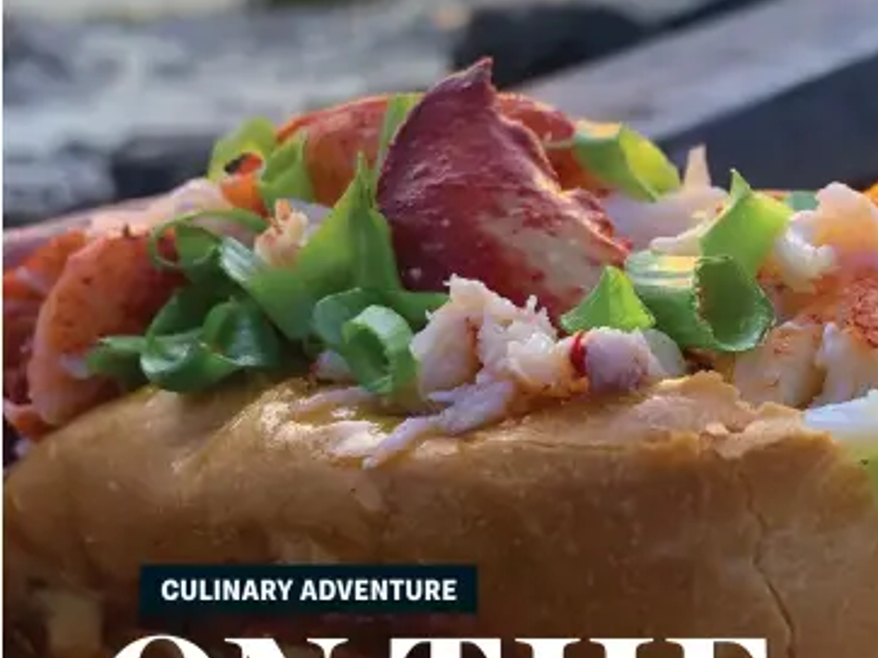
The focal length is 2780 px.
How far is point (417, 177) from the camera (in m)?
0.31
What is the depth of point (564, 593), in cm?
29.4
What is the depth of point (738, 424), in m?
0.29
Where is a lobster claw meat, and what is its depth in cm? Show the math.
Location: (489, 201)
Endpoints: (402, 124), (588, 291)
Apparent span = sqrt((588 - 402)^2 + (291 - 124)^2) = 250 px
True span ≈ 2.8 cm
Distance = focal length * true span / apparent span = 2780 * 2.8 / 250 = 31.1 cm
